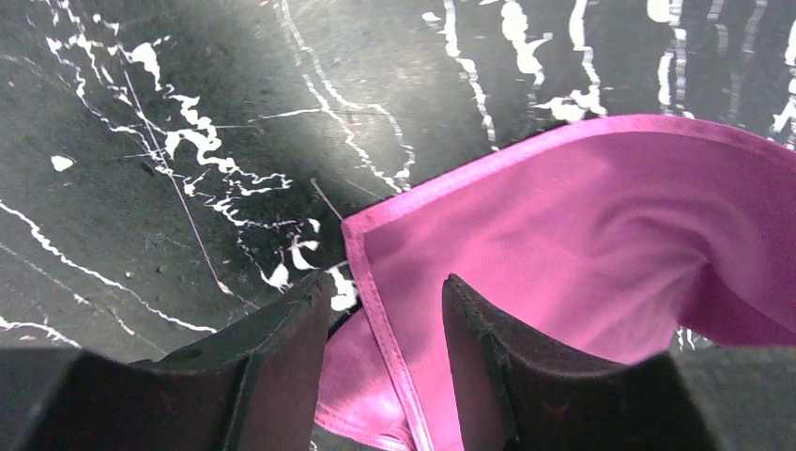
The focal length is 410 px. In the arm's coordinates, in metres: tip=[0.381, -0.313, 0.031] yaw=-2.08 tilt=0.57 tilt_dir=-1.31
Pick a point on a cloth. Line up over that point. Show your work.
Cloth: at (622, 218)
Spot straight below the gripper: (368, 257)
Error right in the picture ≈ 0.133 m
Error up in the picture ≈ -0.004 m
Picture right, in the arm's axes = (cos(yaw), sin(yaw)) = (cos(-2.08), sin(-2.08)) = (-0.487, -0.873)
Picture up, in the arm's axes = (-sin(yaw), cos(yaw)) = (0.873, -0.487)
Move = error right * picture right + error up * picture up = 0.133 * (-0.487, -0.873) + (-0.004) * (0.873, -0.487) = (-0.068, -0.114) m
New position = tip + move = (0.381, -0.313) + (-0.068, -0.114) = (0.313, -0.427) m
Distance to move = sqrt((-0.068)^2 + (-0.114)^2) = 0.133 m
Already lined up (within 0.02 m)? 0.133 >= 0.02, so no
